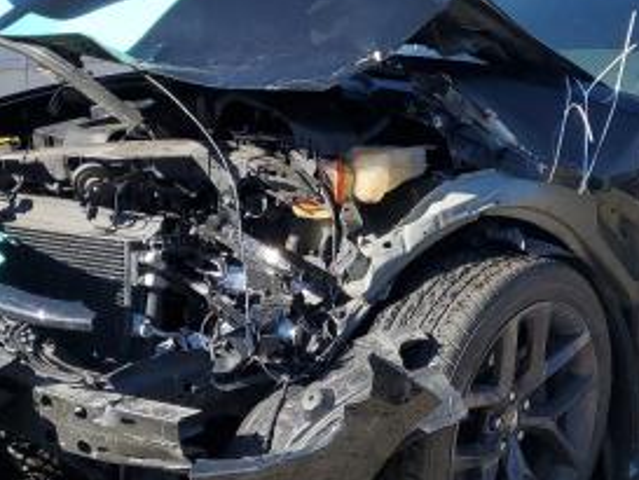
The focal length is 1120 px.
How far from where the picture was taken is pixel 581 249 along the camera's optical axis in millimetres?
2820

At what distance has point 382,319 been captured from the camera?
2553 millimetres

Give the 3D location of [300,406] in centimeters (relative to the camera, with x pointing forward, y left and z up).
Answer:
(236, 4, -35)

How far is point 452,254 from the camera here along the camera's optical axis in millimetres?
2706

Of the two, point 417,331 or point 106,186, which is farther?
point 106,186

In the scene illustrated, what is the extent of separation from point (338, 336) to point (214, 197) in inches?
28.0

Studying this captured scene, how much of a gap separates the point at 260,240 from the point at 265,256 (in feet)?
0.34

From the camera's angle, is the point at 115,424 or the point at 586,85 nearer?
the point at 115,424

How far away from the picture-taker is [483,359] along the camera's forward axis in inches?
103

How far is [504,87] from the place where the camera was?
2870 mm

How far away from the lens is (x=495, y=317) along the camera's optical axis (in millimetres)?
2575

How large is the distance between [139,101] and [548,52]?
1.21 meters

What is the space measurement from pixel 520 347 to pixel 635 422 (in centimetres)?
54

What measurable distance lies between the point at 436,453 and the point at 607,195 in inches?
32.3

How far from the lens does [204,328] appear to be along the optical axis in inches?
106

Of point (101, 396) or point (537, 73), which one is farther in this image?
point (537, 73)

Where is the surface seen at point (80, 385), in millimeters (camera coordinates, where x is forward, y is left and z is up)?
(2405, 486, -300)

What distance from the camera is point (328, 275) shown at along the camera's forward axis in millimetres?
2624

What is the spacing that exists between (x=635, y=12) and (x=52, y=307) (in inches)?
81.0

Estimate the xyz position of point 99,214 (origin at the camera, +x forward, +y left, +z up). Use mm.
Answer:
(2925, 543, 64)

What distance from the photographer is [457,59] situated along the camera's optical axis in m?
3.00
